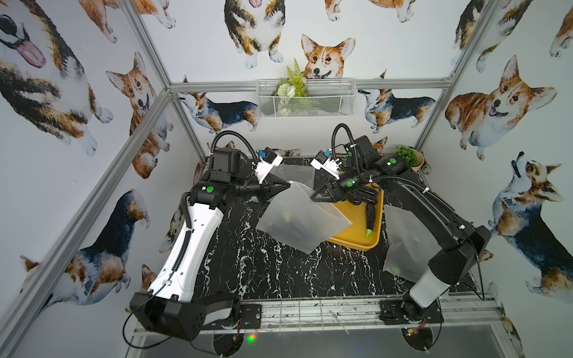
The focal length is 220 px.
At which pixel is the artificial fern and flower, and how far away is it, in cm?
(295, 85), 83.3 cm
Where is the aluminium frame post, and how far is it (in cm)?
(66, 239), 49.8 cm
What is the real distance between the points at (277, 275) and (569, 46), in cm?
107.9
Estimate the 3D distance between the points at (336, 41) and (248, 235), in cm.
85.0
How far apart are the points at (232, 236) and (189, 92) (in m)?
0.656
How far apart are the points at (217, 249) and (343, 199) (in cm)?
59.9
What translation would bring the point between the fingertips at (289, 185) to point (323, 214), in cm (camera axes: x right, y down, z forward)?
9.9, 8.4, -1.2
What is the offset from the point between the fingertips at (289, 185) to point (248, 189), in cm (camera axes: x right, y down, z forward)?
-10.4, 0.6, -8.6
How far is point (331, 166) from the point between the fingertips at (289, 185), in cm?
13.8
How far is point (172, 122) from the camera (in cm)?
98.7
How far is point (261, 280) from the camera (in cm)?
83.3
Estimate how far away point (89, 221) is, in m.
0.545
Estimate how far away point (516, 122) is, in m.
0.705
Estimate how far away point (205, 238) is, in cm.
45.5
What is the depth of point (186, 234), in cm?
43.8
